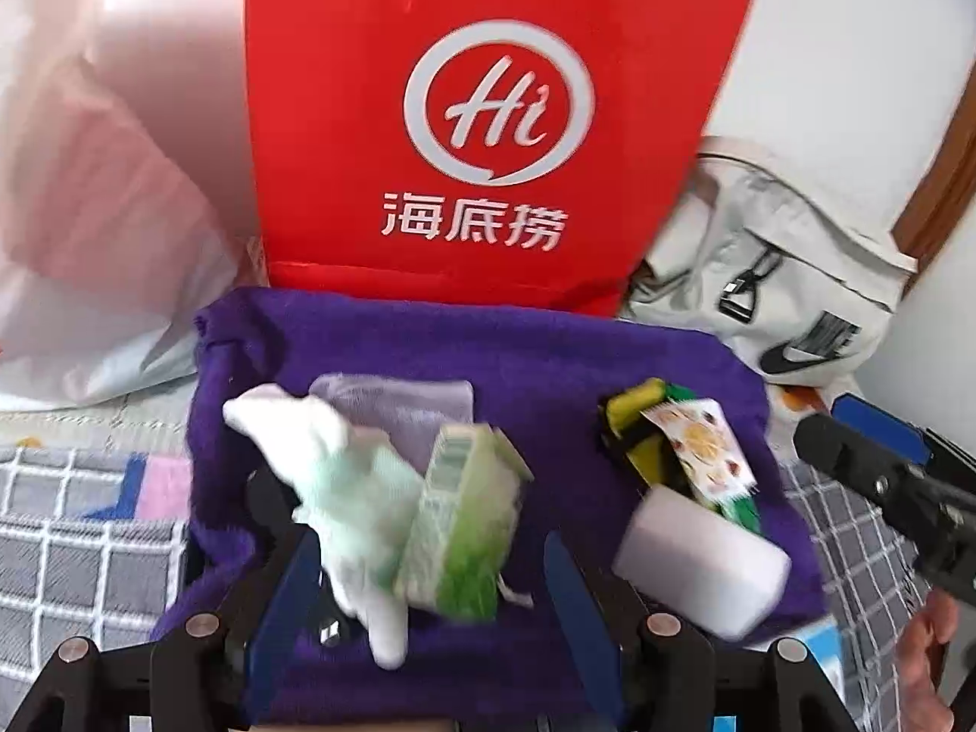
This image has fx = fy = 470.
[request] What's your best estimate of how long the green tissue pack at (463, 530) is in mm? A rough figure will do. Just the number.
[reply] 75
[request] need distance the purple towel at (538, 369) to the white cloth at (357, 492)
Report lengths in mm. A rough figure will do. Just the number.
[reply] 147
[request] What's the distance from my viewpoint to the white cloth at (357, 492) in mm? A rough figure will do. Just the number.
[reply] 188
